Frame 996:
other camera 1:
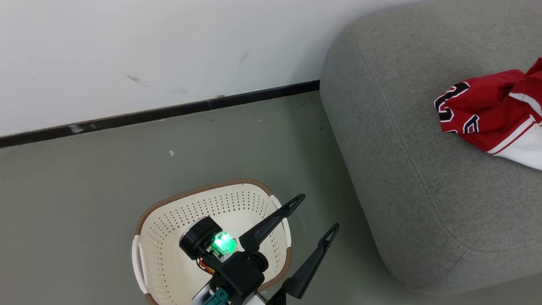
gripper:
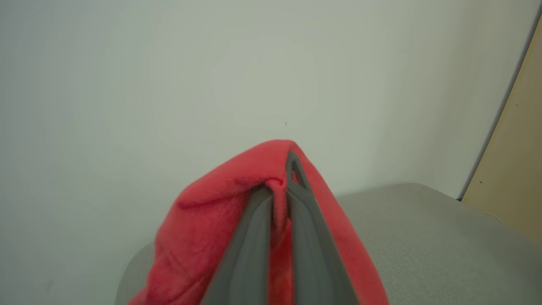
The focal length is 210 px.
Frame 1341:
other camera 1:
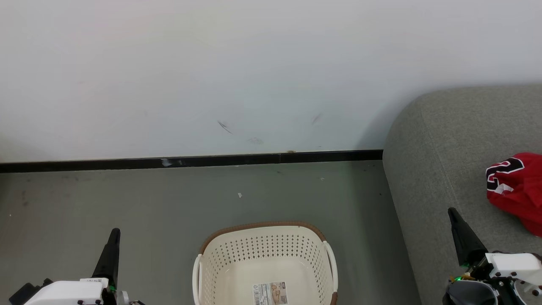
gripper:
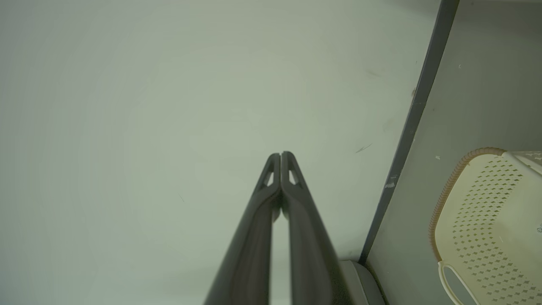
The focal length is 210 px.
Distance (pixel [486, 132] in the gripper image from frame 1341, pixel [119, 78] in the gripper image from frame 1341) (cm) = 77
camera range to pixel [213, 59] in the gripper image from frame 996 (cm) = 38
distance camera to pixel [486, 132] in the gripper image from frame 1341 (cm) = 41
